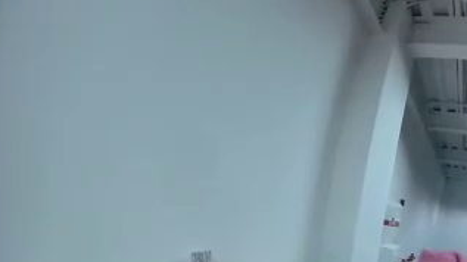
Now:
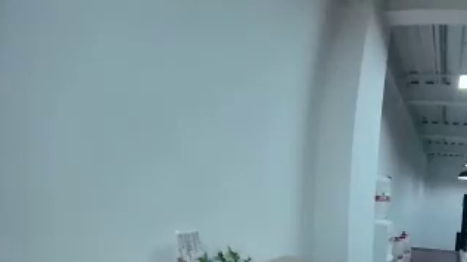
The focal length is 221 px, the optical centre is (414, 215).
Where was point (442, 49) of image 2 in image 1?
[465, 80]
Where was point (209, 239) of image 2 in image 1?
[219, 256]
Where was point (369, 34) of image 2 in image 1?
[391, 65]
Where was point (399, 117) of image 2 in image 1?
[419, 143]
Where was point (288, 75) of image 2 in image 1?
[308, 106]
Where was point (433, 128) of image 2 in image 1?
[453, 154]
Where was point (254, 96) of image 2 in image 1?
[273, 127]
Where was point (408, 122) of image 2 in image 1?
[428, 148]
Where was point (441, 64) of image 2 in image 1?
[463, 93]
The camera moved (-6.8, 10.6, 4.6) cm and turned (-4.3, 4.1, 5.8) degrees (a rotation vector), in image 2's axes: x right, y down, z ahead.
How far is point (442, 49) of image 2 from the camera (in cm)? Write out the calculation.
Match in image 1: (465, 80)
Lens distortion: too large to triangulate
Depth ≈ 222.6 cm
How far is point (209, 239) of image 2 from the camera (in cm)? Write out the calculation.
Match in image 1: (219, 256)
Lens distortion: too large to triangulate
Depth ≈ 63.7 cm
